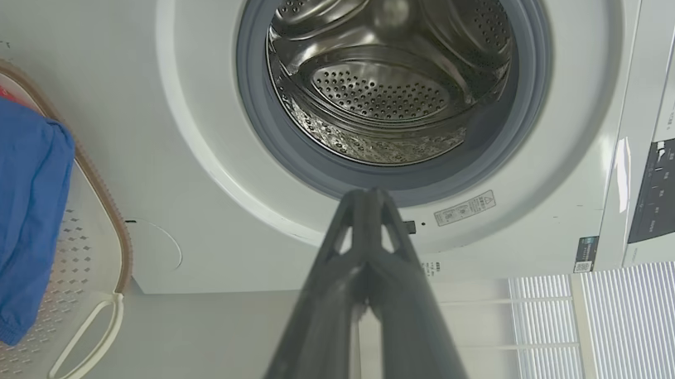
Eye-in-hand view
1. Please report the distance between the lens and the spot at pixel x=190, y=29. Use inches. A rough figure will do.
About 18 inches.
2. For the spot at pixel x=417, y=223 and the spot at pixel x=585, y=31, which is farther from the camera?
The spot at pixel x=417, y=223.
3. When you look at this picture and think about how far things are from the camera, which would you say is nearer, the spot at pixel x=603, y=59 or the spot at pixel x=108, y=67?
The spot at pixel x=603, y=59.
4. Give the depth of the spot at pixel x=563, y=31 relative to the camera. Use inches. A rough figure will do.
About 15 inches.
5. If I'm looking through this camera, how far away is the spot at pixel x=14, y=278 in inches? A rough figure will do.
About 17 inches.
6. Between the spot at pixel x=563, y=31 and the spot at pixel x=190, y=29, what's the distance in inches? A rough figure will do.
About 15 inches.
